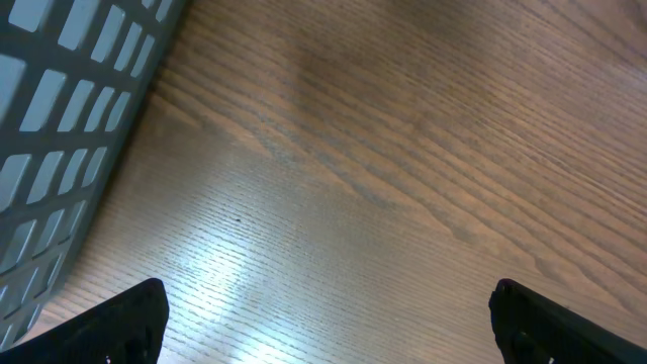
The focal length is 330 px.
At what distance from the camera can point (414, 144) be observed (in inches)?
10.42

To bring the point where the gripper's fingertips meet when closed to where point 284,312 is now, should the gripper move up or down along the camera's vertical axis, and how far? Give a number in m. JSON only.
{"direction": "down", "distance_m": 0.073}

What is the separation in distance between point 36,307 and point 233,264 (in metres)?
0.12

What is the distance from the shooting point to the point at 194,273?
0.26 meters

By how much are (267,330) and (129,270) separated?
0.391ft

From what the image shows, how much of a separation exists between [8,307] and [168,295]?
0.10 metres

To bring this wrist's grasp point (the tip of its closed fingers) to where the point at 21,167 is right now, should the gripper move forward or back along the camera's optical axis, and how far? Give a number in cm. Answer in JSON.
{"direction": "forward", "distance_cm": 3.6}

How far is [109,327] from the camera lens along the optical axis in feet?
0.24

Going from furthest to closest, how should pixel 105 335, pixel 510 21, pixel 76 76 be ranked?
pixel 510 21
pixel 76 76
pixel 105 335

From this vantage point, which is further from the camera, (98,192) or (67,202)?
(98,192)

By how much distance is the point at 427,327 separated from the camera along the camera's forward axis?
0.923 feet

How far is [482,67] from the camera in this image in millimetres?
263

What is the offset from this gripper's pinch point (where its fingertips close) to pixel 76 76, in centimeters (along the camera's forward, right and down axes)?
(4.3, -10.6, -7.9)

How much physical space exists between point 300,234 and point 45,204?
0.16 m

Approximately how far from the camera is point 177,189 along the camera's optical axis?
0.831 ft

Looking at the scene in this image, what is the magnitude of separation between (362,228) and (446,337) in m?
0.12

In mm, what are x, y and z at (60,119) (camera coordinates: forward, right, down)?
(142, -116, -28)

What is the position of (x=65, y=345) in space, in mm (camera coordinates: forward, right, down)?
(61, -49, 31)

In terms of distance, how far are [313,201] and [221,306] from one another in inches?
4.48

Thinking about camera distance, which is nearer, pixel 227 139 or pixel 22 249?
pixel 22 249

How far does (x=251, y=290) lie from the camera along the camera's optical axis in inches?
10.47

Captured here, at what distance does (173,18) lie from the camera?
8.66 inches

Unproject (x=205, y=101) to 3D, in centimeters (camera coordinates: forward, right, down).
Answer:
(24.8, -9.2, -6.2)

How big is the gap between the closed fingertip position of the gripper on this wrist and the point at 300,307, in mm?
189

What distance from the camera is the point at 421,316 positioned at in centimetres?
28.0

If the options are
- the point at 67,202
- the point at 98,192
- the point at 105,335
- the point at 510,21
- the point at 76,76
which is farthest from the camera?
the point at 510,21
